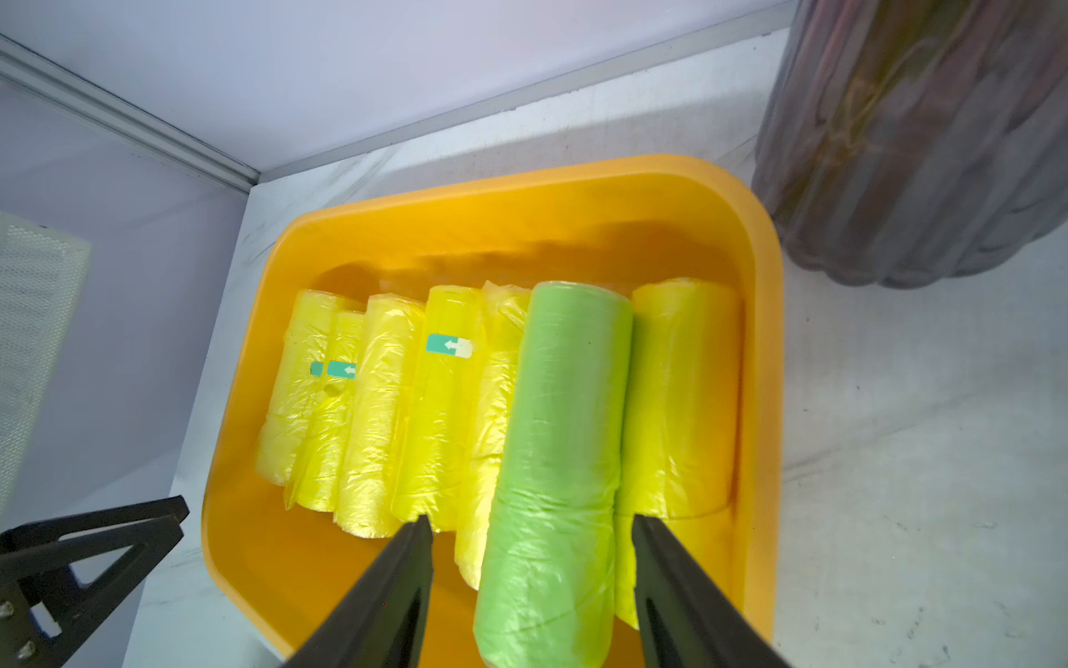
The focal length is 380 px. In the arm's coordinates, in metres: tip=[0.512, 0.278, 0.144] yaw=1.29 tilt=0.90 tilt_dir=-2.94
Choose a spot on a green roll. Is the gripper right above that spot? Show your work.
Green roll: pixel (560, 433)
Spot straight below the gripper: (599, 515)
Error right in the image ≈ -0.011 m
Error up in the image ≈ 0.026 m
Image right, in the arm's axes = (cos(yaw), sin(yaw)) = (cos(1.29), sin(1.29)) = (0.277, 0.961)
Image up, in the arm's axes = (-sin(yaw), cos(yaw)) = (-0.961, 0.277)
Move = error right · image right + error up · image up = -0.011 · (0.277, 0.961) + 0.026 · (-0.961, 0.277) = (-0.028, -0.003) m
Goal = tip + move = (0.512, 0.278) + (-0.028, -0.003) = (0.484, 0.275) m
Length of the move = √((-0.028)² + (-0.003)²) = 0.028 m
Lined up (within 0.02 m)? 0.028 ≥ 0.02, so no
